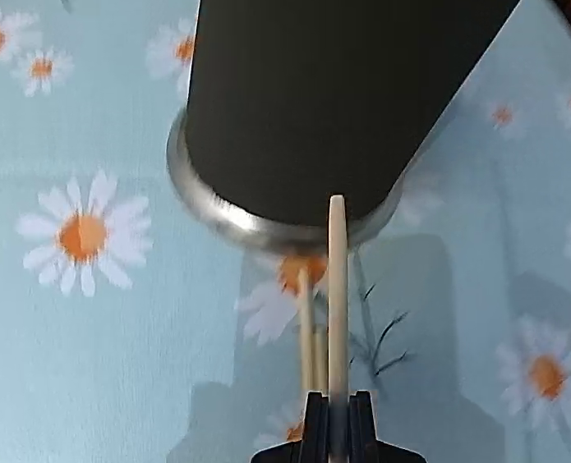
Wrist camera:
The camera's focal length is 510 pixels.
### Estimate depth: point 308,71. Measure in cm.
14.8 cm

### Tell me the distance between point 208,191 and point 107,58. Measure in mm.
116 mm

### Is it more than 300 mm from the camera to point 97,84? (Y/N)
N

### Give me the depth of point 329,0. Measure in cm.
12.5 cm

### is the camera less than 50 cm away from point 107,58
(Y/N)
Y

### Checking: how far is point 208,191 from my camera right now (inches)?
8.8 in

